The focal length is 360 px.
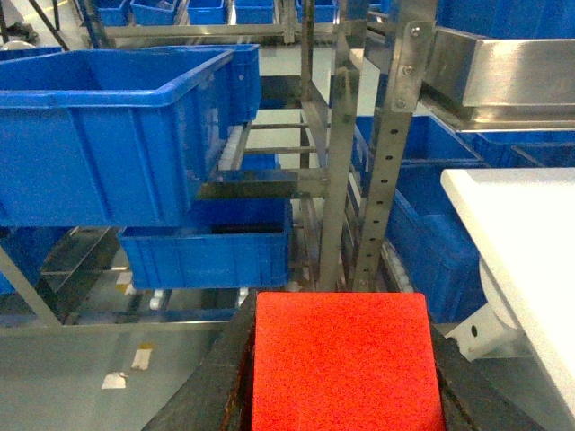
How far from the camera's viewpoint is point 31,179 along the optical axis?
1.376ft

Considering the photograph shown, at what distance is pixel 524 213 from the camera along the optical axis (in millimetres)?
453

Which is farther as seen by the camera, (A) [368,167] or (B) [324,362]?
(A) [368,167]

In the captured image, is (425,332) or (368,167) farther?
(368,167)

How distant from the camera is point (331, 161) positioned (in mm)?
598

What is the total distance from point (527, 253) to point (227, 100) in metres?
0.626

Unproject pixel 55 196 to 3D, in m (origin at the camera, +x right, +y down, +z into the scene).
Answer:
(-0.291, -0.036, 0.433)

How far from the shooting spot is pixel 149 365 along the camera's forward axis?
1.051 meters

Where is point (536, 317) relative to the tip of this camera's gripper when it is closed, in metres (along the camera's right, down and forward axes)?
(0.211, 0.061, 0.229)

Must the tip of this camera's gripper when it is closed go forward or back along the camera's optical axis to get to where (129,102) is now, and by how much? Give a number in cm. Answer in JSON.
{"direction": "forward", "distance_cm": 26.4}

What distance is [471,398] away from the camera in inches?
2.52

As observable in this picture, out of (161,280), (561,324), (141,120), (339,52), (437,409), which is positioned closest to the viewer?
(437,409)

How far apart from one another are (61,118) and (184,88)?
0.434ft

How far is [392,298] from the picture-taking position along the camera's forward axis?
7.4cm

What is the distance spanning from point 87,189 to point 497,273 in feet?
1.568

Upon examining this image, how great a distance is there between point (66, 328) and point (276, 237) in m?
0.544

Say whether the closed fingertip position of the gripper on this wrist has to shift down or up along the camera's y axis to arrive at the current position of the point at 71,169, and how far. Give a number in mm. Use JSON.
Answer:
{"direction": "up", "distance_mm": 88}

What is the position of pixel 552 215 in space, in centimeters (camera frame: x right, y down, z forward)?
(32.2, -1.3, 45.4)

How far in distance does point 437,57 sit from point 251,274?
64.4cm

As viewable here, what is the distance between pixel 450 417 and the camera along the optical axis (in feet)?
0.202

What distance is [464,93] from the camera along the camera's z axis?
0.417 m

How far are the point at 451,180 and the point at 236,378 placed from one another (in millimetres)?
497

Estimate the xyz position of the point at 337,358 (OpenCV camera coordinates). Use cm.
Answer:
(0.8, 2.5, 6.8)

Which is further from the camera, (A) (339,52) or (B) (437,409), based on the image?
(A) (339,52)

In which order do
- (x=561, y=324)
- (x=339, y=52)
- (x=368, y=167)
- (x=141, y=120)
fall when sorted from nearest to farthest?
1. (x=561, y=324)
2. (x=141, y=120)
3. (x=339, y=52)
4. (x=368, y=167)

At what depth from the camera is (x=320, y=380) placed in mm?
65

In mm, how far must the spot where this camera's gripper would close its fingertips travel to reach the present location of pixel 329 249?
628
